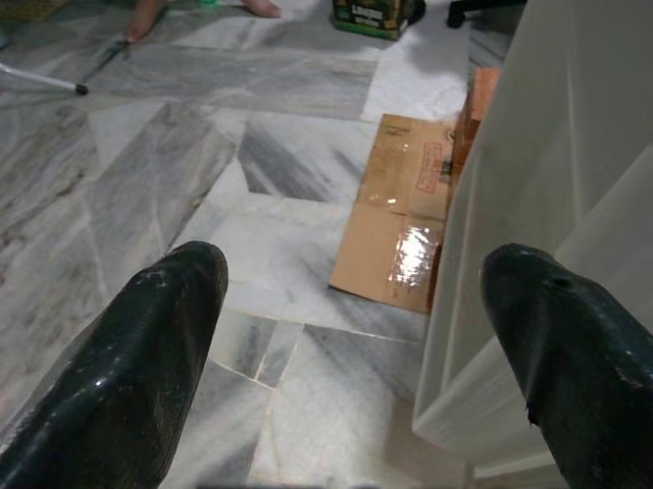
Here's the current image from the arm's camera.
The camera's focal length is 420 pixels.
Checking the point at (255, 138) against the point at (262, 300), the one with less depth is the point at (262, 300).
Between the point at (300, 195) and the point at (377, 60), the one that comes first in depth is the point at (300, 195).
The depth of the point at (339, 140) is 114.6 cm.
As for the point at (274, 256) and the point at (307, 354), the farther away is the point at (274, 256).
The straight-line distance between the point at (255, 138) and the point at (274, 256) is 40.1 cm.
